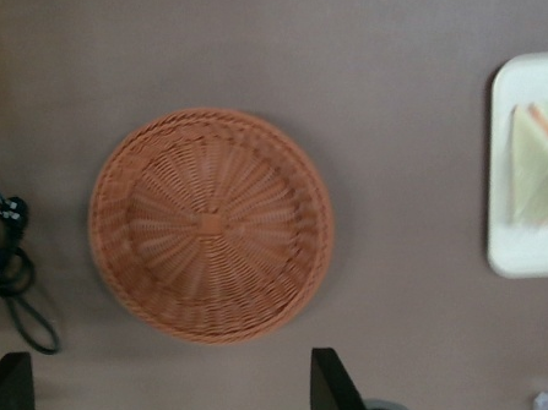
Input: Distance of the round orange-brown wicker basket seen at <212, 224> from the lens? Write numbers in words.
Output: sixty centimetres
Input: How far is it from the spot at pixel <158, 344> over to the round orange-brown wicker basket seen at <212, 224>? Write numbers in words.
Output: twenty centimetres
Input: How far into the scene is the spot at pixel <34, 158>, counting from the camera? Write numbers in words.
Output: fifty-nine centimetres
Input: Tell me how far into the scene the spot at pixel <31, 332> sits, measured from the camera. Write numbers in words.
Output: sixty-five centimetres
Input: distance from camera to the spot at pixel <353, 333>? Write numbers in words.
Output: sixty-five centimetres
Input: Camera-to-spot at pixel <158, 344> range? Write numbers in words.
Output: sixty-five centimetres
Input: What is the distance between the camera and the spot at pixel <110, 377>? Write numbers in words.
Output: sixty-seven centimetres
